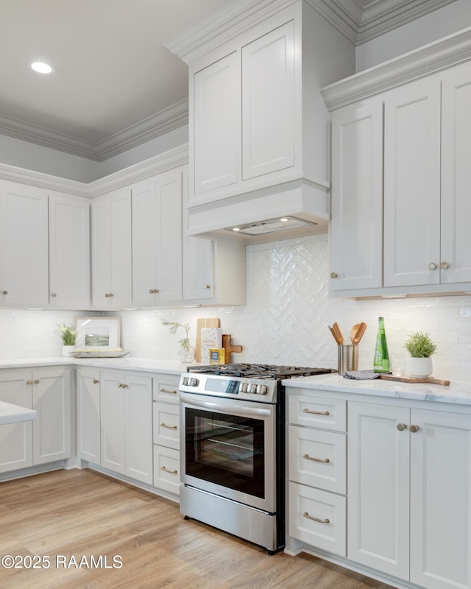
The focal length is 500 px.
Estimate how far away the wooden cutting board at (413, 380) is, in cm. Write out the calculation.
Edges: (379, 377), (450, 382)
Physical span ≈ 35.5 cm
Span in pixels = √((450 − 379)² + (382 − 377)²) = 71 px
Distance = focal length × physical span ÷ span in pixels = 500 × 35.5 ÷ 71 = 250.0 cm
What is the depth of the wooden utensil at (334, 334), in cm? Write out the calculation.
Edges: (329, 325), (339, 344)
Physical span ≈ 12.8 cm
Span in pixels = √((339 − 329)² + (344 − 325)²) = 21 px
Distance = focal length × physical span ÷ span in pixels = 500 × 12.8 ÷ 21 = 304.8 cm
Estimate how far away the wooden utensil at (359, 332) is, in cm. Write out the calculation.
Edges: (363, 322), (352, 344)
Physical span ≈ 14.9 cm
Span in pixels = √((363 − 352)² + (344 − 322)²) = 25 px
Distance = focal length × physical span ÷ span in pixels = 500 × 14.9 ÷ 25 = 298.0 cm
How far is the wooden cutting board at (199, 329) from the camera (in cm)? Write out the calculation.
Edges: (202, 318), (199, 362)
Physical span ≈ 35.4 cm
Span in pixels = √((202 − 199)² + (362 − 318)²) = 44 px
Distance = focal length × physical span ÷ span in pixels = 500 × 35.4 ÷ 44 = 402.3 cm
